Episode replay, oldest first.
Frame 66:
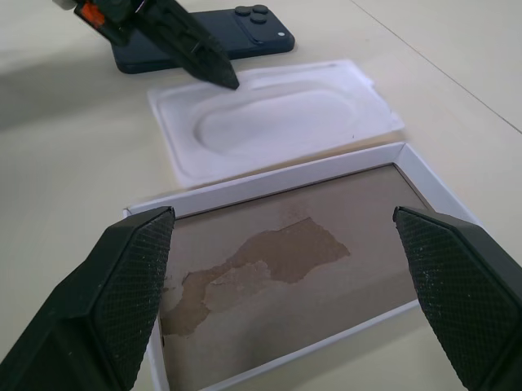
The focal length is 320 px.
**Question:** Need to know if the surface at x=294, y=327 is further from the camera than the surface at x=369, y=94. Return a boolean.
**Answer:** False

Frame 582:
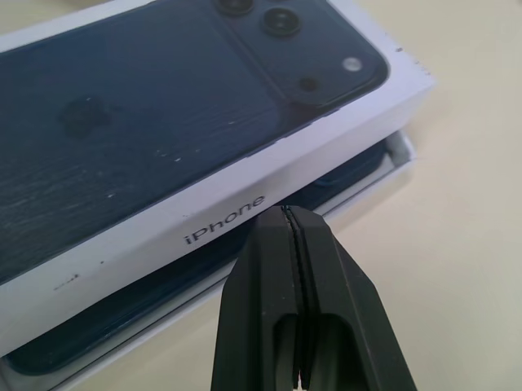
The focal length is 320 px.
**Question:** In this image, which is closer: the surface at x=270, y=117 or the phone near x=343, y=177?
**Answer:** The surface at x=270, y=117

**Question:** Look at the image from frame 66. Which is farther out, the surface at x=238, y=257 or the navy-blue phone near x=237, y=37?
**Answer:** The navy-blue phone near x=237, y=37

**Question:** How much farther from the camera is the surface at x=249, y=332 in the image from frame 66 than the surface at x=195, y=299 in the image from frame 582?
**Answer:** 33 mm

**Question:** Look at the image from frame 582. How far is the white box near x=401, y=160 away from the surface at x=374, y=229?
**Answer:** 36 mm

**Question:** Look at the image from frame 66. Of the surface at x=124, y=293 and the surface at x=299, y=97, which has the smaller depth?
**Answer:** The surface at x=124, y=293

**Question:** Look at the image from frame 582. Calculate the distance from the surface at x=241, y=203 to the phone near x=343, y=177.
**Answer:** 56 mm

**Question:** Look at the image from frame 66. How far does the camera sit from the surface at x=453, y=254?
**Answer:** 73 mm

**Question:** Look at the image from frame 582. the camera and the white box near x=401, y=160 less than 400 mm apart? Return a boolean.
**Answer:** True

